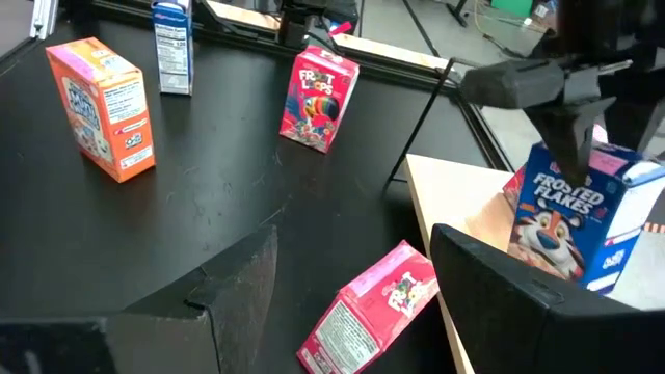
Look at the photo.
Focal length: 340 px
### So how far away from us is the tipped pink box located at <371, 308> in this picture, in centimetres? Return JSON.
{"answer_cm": 20.1}

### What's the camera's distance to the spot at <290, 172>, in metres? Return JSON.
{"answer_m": 0.435}

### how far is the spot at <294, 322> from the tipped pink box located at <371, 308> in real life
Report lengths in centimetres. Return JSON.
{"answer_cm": 12.9}

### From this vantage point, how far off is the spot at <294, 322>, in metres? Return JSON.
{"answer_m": 0.305}

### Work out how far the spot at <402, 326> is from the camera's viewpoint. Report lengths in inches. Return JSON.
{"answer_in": 7.8}

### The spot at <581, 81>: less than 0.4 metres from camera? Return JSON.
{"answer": true}

